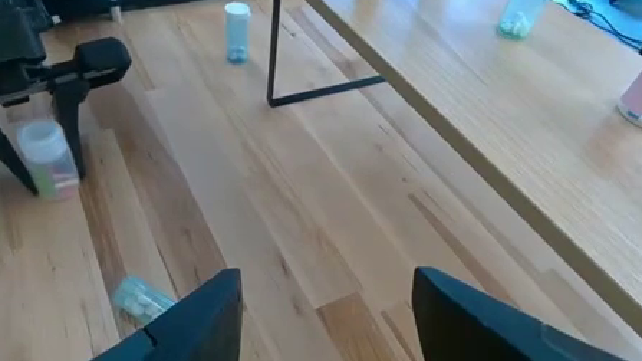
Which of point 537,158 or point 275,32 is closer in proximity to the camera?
point 537,158

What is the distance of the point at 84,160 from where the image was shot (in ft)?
1.317

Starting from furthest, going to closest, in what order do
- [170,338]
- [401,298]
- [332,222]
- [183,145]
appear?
1. [183,145]
2. [332,222]
3. [401,298]
4. [170,338]

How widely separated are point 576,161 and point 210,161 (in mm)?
290

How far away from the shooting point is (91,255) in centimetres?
33.7

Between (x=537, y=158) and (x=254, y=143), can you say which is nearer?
(x=537, y=158)

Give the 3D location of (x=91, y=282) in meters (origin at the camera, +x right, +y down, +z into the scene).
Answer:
(-0.166, 0.073, 0.322)

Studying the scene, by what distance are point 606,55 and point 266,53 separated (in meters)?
0.346

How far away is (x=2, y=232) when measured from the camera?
0.338 metres

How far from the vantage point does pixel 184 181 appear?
15.87 inches

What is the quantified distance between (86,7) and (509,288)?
544mm

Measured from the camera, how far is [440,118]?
27.7cm

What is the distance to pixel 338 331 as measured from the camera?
32.9 cm

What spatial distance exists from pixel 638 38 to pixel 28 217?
10.116 feet

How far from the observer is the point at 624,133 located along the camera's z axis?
11.46 inches

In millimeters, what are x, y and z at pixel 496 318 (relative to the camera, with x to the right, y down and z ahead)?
(29, 23, 79)

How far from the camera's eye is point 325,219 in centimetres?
39.8

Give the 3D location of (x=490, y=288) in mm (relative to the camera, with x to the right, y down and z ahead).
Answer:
(135, 86, 376)

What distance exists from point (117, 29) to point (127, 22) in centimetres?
2.0

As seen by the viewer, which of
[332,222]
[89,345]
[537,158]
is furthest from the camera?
[332,222]

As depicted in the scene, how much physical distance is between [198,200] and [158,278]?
80 millimetres

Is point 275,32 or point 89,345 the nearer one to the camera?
point 89,345

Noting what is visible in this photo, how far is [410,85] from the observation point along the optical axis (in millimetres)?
292
